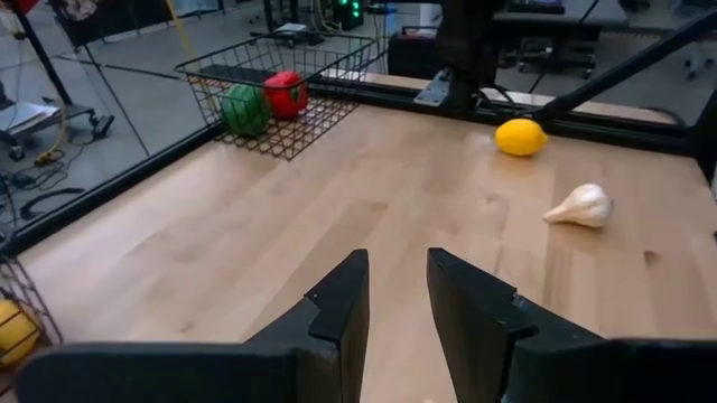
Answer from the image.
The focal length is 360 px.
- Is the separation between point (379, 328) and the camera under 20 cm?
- nope
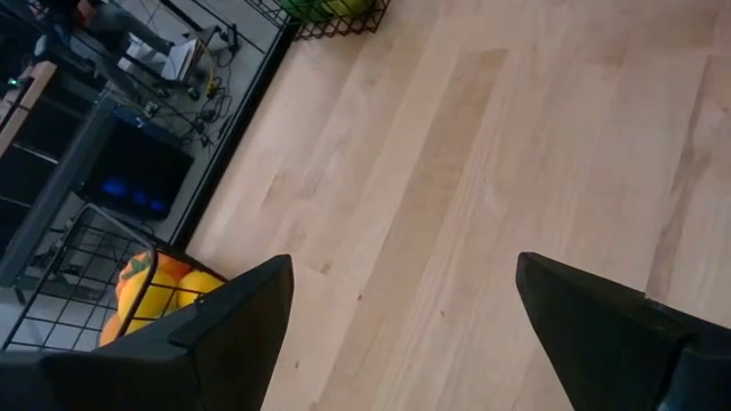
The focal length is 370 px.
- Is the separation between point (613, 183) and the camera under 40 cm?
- yep
